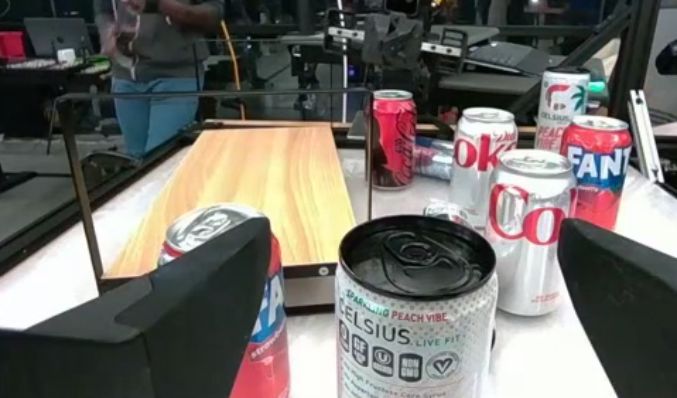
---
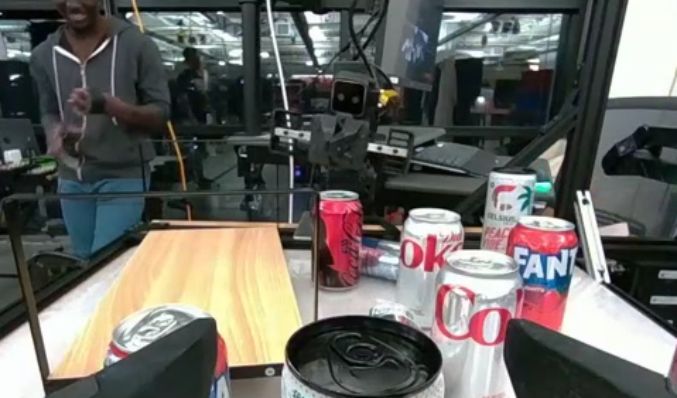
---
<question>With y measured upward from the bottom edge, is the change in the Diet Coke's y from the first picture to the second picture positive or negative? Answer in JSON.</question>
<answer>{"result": "negative"}</answer>
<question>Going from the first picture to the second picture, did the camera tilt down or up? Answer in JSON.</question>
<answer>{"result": "up"}</answer>
